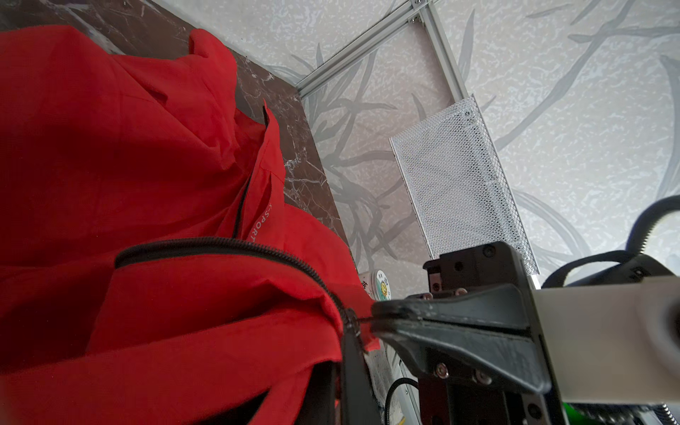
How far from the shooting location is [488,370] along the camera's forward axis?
0.105 meters

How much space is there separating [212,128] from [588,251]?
72.7cm

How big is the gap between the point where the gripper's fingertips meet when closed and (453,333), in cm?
5.0

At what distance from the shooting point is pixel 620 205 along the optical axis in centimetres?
47.5

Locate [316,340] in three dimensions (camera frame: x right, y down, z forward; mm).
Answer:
(-7, 39, 77)

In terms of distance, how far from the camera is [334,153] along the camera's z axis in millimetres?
720

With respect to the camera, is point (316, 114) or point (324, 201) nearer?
point (324, 201)

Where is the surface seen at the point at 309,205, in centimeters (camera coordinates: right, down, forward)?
(-6.7, -1.3, 53.4)

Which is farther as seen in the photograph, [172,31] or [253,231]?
[172,31]

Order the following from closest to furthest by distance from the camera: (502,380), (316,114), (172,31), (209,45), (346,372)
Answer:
1. (346,372)
2. (502,380)
3. (209,45)
4. (172,31)
5. (316,114)

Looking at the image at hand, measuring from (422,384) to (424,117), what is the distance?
590 millimetres

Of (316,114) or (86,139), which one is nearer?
(86,139)

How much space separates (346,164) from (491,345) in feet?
2.070

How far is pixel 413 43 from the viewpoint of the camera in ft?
1.963

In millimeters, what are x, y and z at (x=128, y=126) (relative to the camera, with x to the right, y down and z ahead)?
(-172, -65, 194)

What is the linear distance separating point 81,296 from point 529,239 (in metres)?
0.721

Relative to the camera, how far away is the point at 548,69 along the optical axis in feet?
1.642

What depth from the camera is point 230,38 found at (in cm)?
48.4

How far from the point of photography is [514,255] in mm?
140

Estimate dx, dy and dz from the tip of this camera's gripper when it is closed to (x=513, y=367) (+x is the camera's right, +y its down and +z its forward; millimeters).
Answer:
(78, 14, 12)

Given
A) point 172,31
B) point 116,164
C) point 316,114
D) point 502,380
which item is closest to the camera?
point 502,380

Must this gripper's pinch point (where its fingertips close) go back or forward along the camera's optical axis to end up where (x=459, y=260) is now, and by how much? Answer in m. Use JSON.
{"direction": "forward", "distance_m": 0.071}

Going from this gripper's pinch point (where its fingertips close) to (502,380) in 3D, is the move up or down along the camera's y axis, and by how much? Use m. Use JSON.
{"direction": "down", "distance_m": 0.020}

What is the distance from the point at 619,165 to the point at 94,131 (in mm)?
794

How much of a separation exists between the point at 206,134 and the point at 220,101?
38 mm

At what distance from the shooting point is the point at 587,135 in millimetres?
485

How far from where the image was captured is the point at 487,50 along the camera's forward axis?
54.1 centimetres
